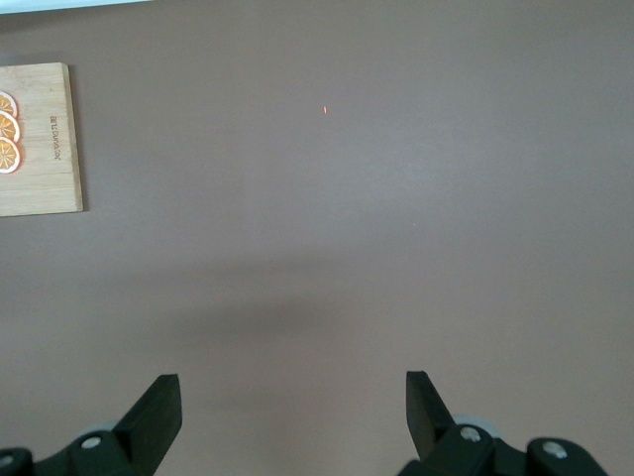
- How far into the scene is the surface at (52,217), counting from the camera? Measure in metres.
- 0.638 metres.
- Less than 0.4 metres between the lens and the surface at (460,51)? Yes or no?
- No
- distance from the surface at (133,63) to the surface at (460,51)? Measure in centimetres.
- Approximately 51.6 centimetres.
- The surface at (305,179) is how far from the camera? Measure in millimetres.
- The camera is 614 millimetres from the surface at (305,179).
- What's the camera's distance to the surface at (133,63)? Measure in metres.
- Depth: 0.612 metres.
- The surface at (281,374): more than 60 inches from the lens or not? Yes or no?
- No
